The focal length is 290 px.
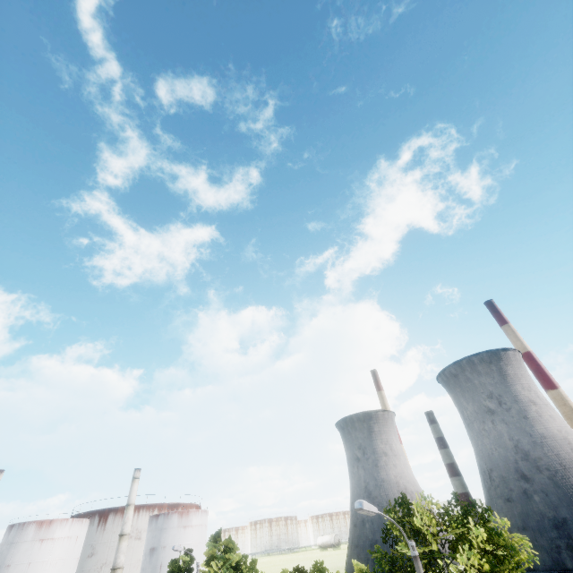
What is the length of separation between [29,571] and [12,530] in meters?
8.11

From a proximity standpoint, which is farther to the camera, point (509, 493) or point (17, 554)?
point (509, 493)

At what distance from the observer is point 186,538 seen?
60.8 meters

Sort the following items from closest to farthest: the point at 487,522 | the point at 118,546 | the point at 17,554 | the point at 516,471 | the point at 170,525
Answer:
the point at 487,522 < the point at 17,554 < the point at 118,546 < the point at 170,525 < the point at 516,471

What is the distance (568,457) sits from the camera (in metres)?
62.7

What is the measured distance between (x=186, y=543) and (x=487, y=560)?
231 feet

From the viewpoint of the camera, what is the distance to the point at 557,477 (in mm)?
60562

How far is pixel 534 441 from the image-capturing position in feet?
218

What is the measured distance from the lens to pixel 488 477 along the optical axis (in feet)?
233

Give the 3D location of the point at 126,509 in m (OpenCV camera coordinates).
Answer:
(-33.05, 46.20, 59.25)

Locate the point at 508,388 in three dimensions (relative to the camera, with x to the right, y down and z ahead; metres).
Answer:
(58.49, 26.82, 75.62)

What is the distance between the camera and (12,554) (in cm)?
4853

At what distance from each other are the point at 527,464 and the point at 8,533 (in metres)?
105

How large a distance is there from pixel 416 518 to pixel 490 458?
78291 mm

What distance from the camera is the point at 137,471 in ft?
210

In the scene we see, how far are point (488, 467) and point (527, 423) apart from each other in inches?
573

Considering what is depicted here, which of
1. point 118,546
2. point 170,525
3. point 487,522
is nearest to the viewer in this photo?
point 487,522

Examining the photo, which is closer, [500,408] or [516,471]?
[516,471]

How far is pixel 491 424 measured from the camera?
73.5m

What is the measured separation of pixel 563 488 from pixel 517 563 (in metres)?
73.6

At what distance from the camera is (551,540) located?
55094mm

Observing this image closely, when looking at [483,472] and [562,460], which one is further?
[483,472]

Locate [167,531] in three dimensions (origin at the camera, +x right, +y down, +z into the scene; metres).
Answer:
(-25.14, 51.90, 60.72)
